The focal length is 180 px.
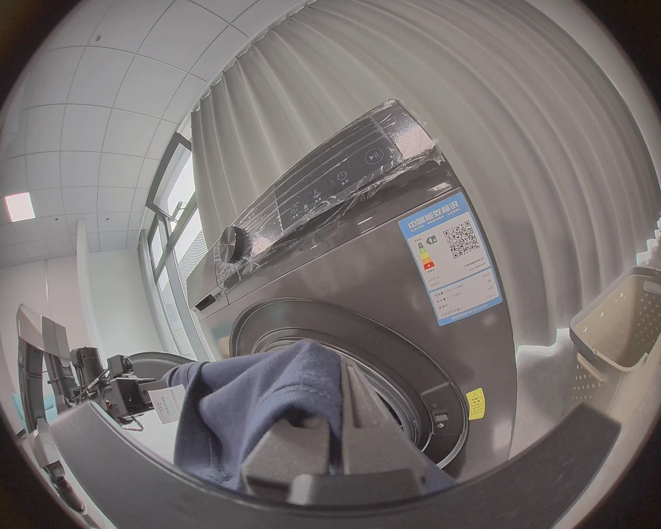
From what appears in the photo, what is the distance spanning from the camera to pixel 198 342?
1828 mm

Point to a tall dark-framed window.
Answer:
(180,199)

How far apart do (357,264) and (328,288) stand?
0.044 meters

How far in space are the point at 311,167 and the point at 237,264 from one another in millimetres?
180

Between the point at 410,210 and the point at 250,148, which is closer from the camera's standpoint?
the point at 410,210

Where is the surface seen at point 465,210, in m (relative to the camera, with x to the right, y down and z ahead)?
(0.120, -0.047, 0.131)

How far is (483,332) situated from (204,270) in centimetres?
46.6

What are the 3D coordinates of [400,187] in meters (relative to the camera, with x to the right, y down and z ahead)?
(0.065, -0.071, 0.153)

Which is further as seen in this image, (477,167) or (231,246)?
(477,167)

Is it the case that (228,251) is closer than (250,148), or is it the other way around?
(228,251)

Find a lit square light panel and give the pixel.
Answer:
[19, 208]

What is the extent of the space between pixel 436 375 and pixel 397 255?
144 millimetres

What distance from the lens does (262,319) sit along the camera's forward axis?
27.1cm

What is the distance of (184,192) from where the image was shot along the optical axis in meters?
1.593

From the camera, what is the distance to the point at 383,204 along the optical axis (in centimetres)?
16.2

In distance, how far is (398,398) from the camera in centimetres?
18.3

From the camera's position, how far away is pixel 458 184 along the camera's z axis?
0.131 meters

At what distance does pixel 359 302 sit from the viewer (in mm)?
188

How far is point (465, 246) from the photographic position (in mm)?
135
